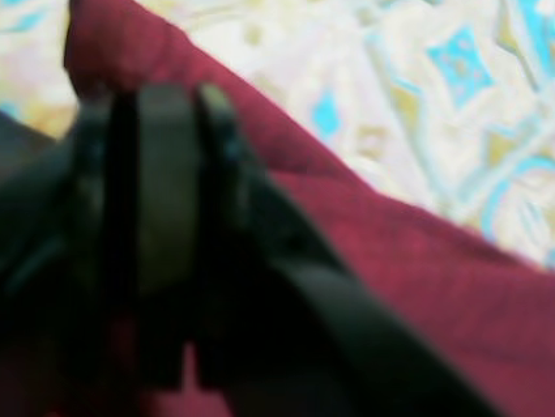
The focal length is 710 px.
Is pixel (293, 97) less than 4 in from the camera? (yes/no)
No
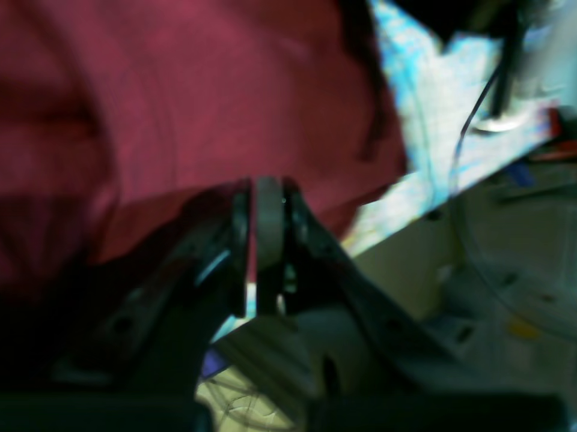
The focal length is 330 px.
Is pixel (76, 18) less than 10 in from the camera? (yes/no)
Yes
